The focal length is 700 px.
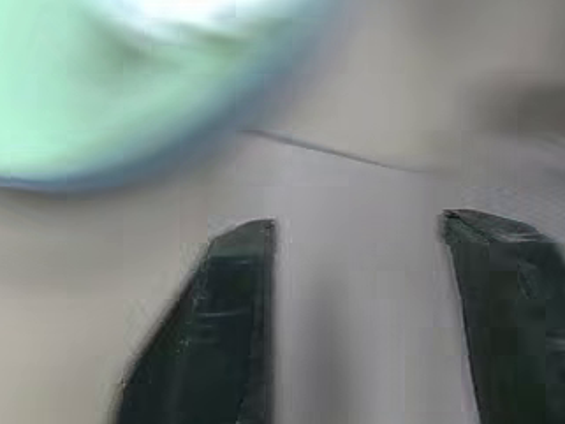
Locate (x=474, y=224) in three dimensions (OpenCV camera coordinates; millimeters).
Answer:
(26, 2, 94)

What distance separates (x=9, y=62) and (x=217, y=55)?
8.9cm

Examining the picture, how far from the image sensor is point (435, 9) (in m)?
0.210

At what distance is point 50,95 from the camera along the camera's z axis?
0.805 feet

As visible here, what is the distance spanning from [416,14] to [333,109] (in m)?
0.041

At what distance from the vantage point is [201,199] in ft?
0.678

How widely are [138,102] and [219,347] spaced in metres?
0.172

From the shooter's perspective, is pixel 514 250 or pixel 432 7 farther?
pixel 432 7

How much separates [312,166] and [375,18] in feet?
0.179

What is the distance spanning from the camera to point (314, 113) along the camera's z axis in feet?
0.679

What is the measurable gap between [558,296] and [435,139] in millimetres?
121

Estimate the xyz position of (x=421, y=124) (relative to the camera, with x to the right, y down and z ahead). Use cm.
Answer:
(3.9, -2.5, 19.5)

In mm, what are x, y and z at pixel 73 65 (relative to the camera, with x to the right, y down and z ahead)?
(-75, -53, 248)

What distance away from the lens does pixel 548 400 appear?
6.6cm

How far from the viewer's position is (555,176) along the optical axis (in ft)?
0.580

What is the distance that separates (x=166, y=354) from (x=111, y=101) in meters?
0.178

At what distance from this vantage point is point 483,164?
18.4 cm

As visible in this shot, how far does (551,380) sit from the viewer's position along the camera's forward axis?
66 millimetres

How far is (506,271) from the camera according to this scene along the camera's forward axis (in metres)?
0.080
